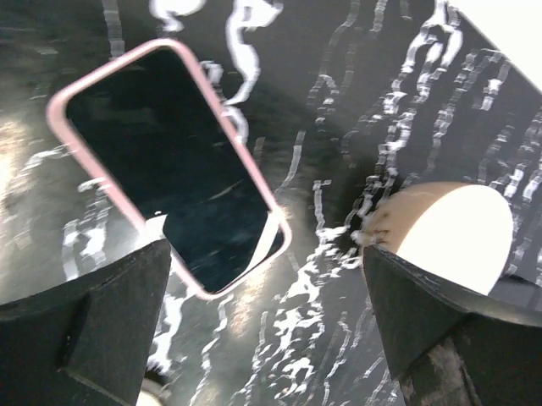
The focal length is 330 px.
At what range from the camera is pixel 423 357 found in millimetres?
93

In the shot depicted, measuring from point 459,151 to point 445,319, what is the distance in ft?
0.83

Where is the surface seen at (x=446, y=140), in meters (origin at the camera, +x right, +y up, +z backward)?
(0.149, 0.056, -0.279)

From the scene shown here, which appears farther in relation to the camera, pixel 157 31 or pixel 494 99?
pixel 494 99

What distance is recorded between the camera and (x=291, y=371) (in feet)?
0.97

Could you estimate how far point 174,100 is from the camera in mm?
184

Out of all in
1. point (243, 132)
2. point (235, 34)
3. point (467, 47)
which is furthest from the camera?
point (467, 47)

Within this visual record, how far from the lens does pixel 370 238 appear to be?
0.774ft

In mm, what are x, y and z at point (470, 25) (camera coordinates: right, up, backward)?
(153, 139, -251)

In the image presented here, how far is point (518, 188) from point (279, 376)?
309mm

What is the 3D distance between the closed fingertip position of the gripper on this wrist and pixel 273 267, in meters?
0.10

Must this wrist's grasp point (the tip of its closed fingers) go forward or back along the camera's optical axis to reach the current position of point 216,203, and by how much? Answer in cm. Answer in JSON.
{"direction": "forward", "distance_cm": 6.5}

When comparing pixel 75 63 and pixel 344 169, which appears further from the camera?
pixel 344 169

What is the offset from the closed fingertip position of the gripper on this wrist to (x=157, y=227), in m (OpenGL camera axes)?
(-0.069, 0.006, -0.055)

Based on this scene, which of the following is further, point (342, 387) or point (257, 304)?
point (342, 387)

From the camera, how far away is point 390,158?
261mm

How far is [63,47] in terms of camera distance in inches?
6.22

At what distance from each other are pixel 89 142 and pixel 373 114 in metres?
0.19

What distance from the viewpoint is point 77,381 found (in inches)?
3.01

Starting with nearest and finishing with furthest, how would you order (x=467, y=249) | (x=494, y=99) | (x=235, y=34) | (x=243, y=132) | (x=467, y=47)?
(x=235, y=34), (x=243, y=132), (x=467, y=249), (x=467, y=47), (x=494, y=99)

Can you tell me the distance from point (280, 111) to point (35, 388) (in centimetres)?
18.4

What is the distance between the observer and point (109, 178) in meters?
0.18

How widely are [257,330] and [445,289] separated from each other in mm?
197

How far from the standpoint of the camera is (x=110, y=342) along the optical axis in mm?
92

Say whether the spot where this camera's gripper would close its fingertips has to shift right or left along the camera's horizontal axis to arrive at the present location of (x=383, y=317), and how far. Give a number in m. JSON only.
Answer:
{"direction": "right", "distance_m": 0.044}

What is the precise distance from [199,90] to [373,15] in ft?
0.42

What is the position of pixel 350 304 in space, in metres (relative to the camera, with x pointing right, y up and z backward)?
(0.070, -0.088, -0.297)
